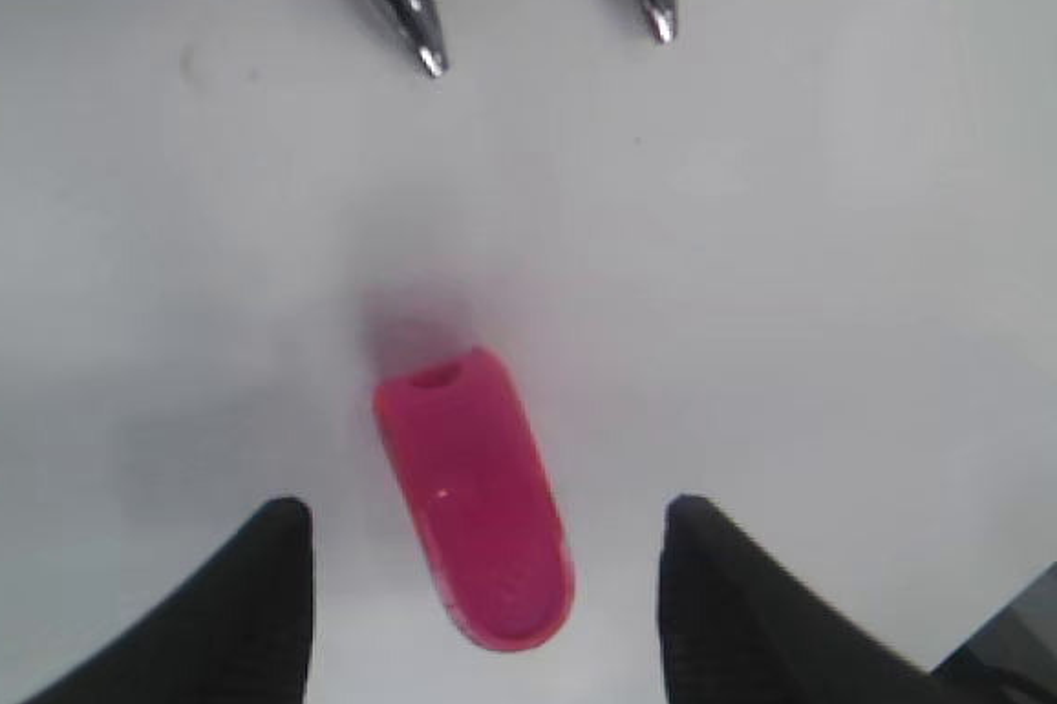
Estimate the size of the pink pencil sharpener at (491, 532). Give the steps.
True size ≈ 4.2 cm
Edge pixels: (431, 364), (533, 648)
Apparent size = √((533 − 431)² + (648 − 364)²) = 302 px
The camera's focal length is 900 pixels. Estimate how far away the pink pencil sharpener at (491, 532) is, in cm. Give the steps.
Distance = focal length × true size / apparent size = 900 × 4.2 / 302 = 12.5 cm
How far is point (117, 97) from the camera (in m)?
0.12
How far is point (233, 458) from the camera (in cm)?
14.2
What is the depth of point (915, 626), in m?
0.19
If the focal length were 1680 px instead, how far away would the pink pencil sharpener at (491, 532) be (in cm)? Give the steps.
Distance = focal length × true size / apparent size = 1680 × 4.2 / 302 = 23.4 cm
